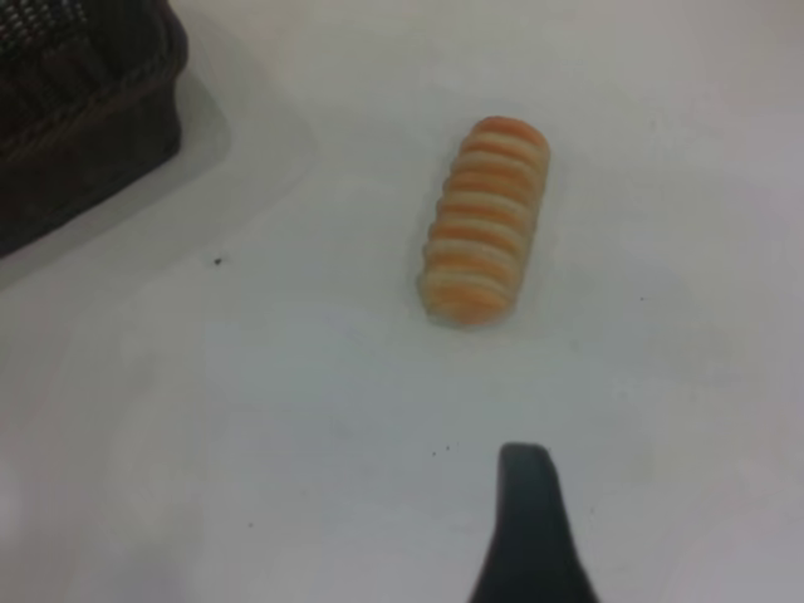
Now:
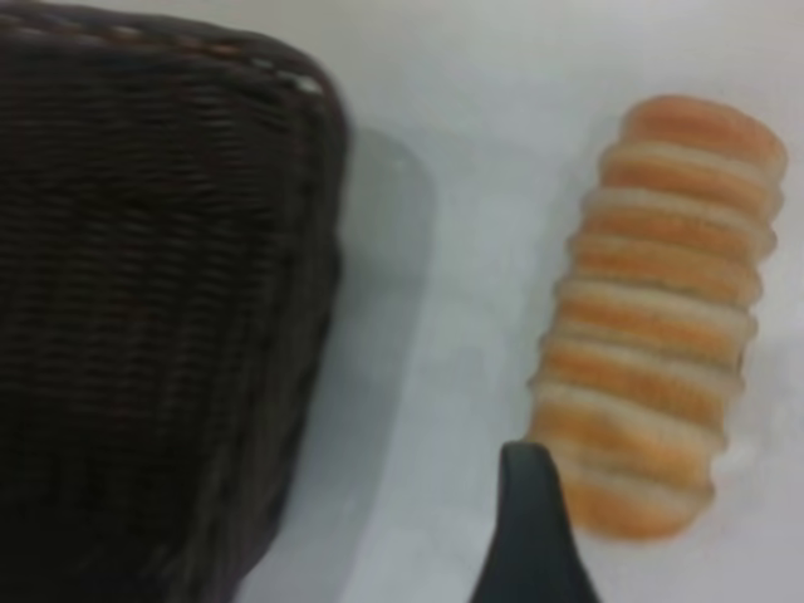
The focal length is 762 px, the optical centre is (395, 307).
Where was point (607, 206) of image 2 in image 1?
[466, 160]
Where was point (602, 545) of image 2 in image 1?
[462, 341]
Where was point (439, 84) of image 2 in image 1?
[371, 118]
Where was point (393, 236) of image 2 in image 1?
[344, 191]
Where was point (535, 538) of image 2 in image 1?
on the gripper
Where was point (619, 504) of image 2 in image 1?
[474, 290]
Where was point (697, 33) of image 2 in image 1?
[507, 105]
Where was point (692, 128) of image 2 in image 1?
[506, 129]
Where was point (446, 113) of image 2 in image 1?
[375, 132]
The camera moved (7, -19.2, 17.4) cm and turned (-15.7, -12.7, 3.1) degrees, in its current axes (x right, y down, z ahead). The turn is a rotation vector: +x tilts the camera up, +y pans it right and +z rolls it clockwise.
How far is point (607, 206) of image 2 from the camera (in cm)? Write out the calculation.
In image 1: (466, 160)
Lens distortion: small
Without the rotation = (466, 160) rotated by (15.7, 12.7, -3.1) degrees = (645, -99)
Parallax in y = -99 − 206 = -305 px
Pixels from centre = -99 − 307 = -406 px
Depth = (focal length × move down − pixels from centre × move ahead) ÷ parallax = (762 × (-19.2) − (-406) × 17.4) ÷ (-305) = (-14630.4 − (-7064.4)) ÷ (-305) = -7566 ÷ (-305) = 24.8 cm
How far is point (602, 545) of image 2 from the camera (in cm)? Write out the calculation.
In image 1: (462, 341)
Lens distortion: small
Without the rotation = (462, 341) rotated by (15.7, 12.7, -3.1) degrees = (640, 116)
Parallax in y = 116 − 545 = -429 px
Pixels from centre = 116 − 307 = -191 px
Depth = (focal length × move down − pixels from centre × move ahead) ÷ parallax = (762 × (-19.2) − (-191) × 17.4) ÷ (-429) = (-14630.4 − (-3323.4)) ÷ (-429) = -11307 ÷ (-429) = 26.4 cm
